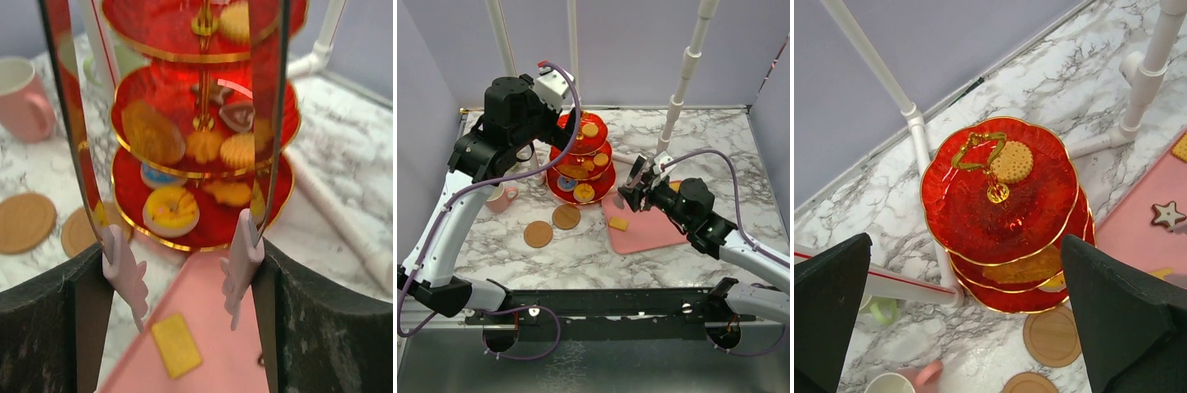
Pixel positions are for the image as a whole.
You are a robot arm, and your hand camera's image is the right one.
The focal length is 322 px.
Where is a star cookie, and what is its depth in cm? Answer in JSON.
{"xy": [1167, 215], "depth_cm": 49.6}
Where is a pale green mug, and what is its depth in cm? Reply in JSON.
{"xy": [883, 309], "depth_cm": 48.7}
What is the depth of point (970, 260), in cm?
29.5
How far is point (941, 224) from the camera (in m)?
0.33
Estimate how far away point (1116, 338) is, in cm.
9.0
